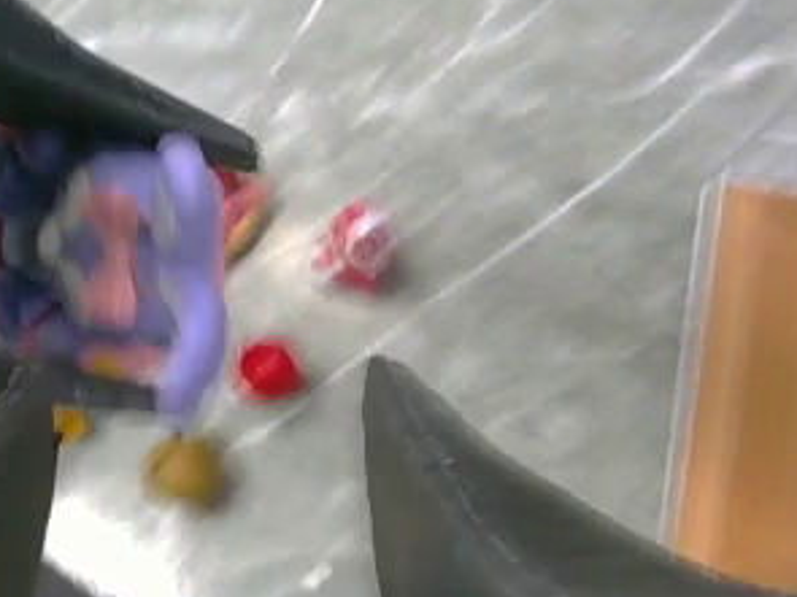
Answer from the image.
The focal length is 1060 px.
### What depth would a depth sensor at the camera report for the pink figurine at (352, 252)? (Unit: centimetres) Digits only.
54.4

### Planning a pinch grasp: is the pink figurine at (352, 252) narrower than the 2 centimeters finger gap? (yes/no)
No

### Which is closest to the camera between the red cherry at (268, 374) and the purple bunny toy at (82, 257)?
purple bunny toy

